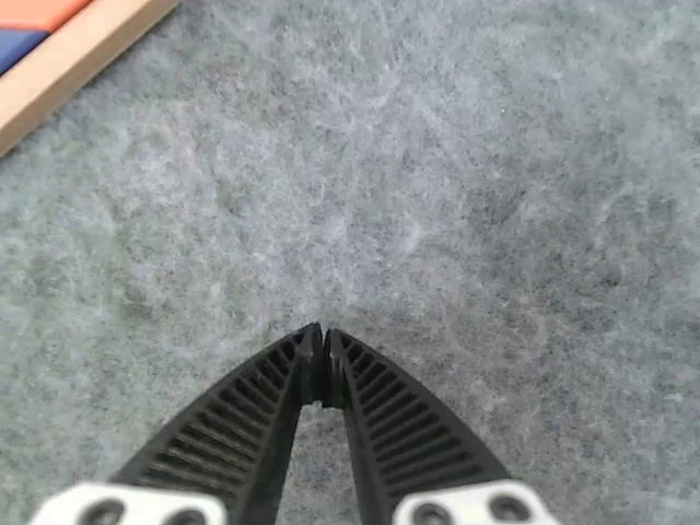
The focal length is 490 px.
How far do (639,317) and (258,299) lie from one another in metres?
0.113

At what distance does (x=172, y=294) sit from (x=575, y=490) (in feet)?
0.414

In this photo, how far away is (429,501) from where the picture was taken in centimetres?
7.2

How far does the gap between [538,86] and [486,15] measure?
2.7 centimetres

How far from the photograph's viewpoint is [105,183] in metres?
0.134

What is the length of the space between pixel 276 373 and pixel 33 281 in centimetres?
7.2

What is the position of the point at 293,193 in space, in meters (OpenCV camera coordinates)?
(-0.019, -0.020, 0.139)

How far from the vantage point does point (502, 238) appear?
0.478ft

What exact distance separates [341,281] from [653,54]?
0.122 metres

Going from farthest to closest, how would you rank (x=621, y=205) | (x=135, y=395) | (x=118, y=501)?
(x=621, y=205) > (x=135, y=395) > (x=118, y=501)

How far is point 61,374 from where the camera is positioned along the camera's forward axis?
0.421ft

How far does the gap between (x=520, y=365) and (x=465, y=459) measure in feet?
0.214

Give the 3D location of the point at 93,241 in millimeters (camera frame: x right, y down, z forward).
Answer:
(-71, -6, 132)

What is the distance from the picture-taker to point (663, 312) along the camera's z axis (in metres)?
0.149

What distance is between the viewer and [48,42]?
0.417ft

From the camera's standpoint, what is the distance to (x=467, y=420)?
140mm

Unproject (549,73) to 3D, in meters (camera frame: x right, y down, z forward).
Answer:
(0.058, -0.058, 0.152)

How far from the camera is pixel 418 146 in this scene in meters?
0.145

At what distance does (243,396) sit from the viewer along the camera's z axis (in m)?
0.101

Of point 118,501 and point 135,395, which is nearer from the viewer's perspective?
point 118,501

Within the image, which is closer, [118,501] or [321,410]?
[118,501]

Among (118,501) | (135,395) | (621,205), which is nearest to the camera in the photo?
(118,501)

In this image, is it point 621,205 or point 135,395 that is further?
point 621,205
